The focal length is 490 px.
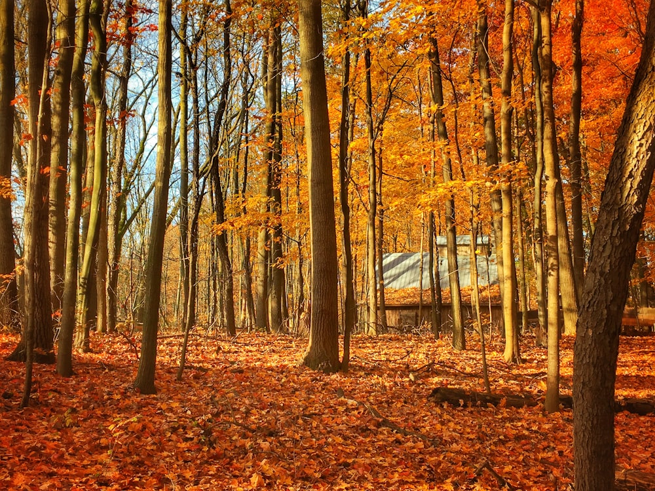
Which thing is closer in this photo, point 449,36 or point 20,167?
point 449,36

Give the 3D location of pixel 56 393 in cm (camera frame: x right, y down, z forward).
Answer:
(-354, 194, 644)

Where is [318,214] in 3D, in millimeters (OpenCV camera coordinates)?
(-156, -547, 8688)

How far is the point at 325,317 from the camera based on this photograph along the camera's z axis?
872 cm

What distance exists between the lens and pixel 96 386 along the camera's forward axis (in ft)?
23.1

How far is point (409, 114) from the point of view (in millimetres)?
19031

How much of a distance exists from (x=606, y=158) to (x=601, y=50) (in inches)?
196

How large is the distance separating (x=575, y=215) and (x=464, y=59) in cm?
668

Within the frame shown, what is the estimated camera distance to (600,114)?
18.2 m

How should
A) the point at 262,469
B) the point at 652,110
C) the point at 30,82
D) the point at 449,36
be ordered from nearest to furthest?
the point at 652,110 → the point at 262,469 → the point at 30,82 → the point at 449,36

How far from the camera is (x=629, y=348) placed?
13219 millimetres

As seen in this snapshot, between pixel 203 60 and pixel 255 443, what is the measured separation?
315 inches

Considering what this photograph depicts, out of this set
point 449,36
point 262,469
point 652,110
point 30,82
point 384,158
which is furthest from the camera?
point 384,158

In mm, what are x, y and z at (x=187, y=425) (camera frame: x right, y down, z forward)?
(-1639, 2105, 5758)

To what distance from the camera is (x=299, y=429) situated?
19.9ft

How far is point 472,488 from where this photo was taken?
193 inches

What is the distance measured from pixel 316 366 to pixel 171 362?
2816 millimetres

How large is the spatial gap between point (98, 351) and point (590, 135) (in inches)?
675

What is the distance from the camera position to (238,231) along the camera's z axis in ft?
50.7

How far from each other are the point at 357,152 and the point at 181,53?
8.13m

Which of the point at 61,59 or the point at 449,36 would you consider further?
the point at 449,36

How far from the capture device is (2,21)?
11188 mm
